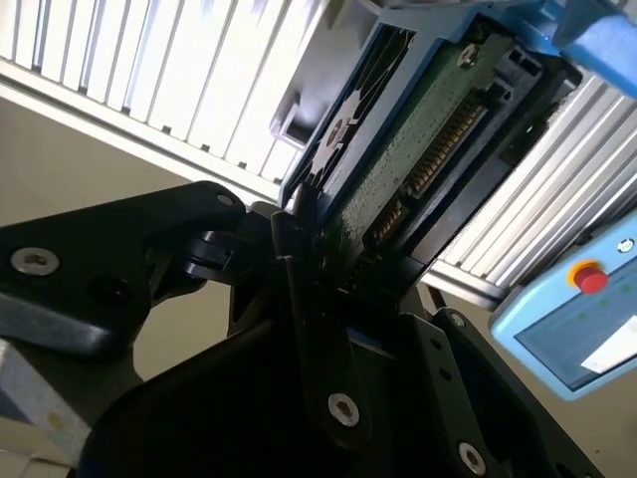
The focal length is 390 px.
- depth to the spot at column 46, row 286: 62mm
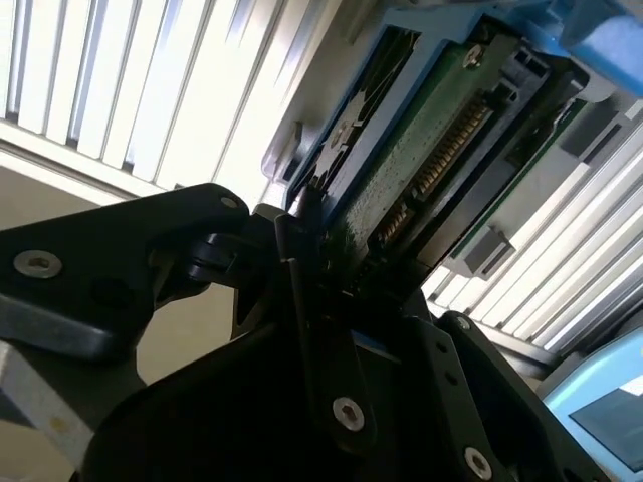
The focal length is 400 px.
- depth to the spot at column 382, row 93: 129mm
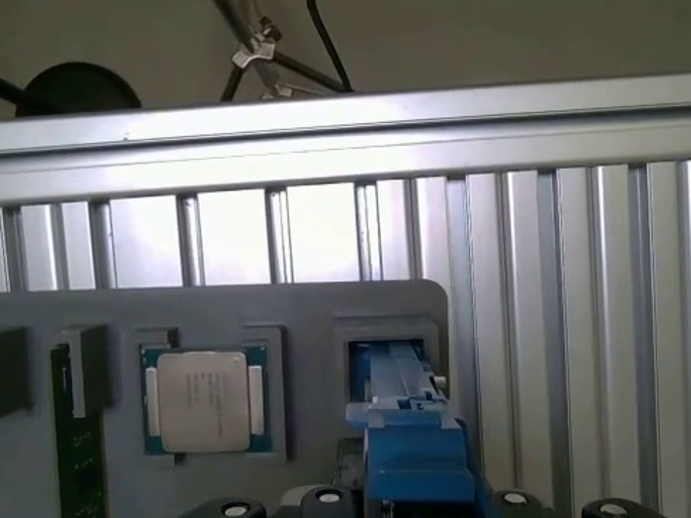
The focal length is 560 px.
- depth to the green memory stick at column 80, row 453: 227mm
